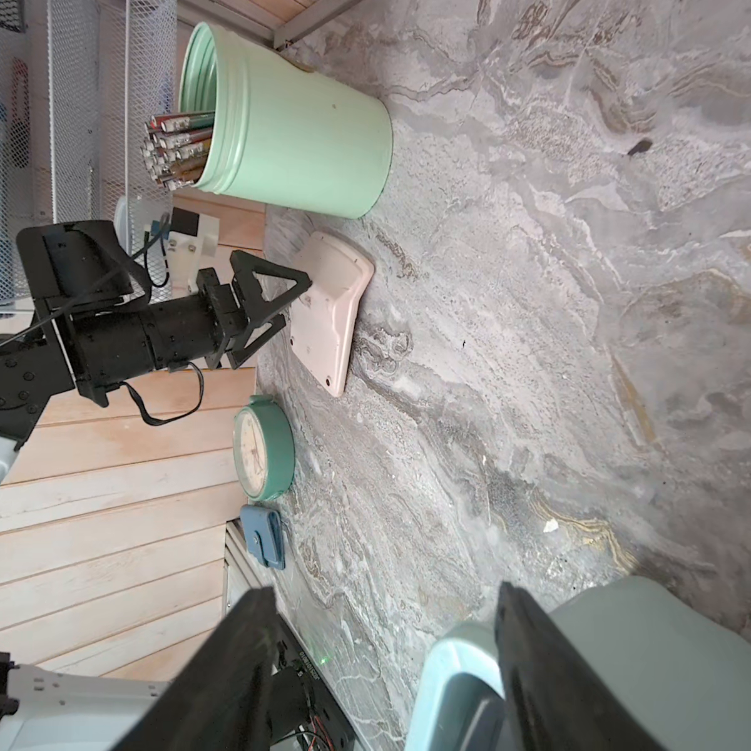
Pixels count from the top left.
For alignment with the light teal storage box seen at <302, 134>, what lateral step should the arm take? Tell me briefly.
71 millimeters to the left, more or less.
In the direction the gripper is pointing, how far off is the light teal storage box seen at <302, 134>? Tell me briefly.
309 millimeters more.
In the camera on the hand, the light teal storage box seen at <302, 134> is how much up or down from the gripper center line? Tell me briefly.
95 millimeters up relative to the gripper axis.
